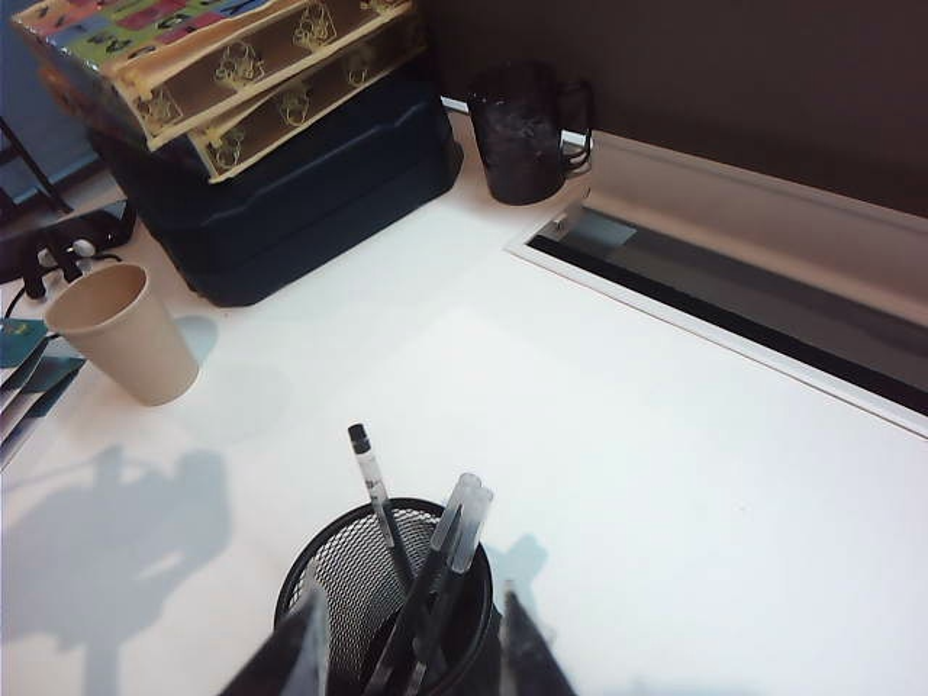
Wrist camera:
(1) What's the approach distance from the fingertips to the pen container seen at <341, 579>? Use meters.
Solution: 0.139 m
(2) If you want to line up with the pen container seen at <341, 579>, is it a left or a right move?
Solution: left
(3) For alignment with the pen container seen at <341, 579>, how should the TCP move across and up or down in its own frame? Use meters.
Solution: 0.054 m left and 0.167 m down
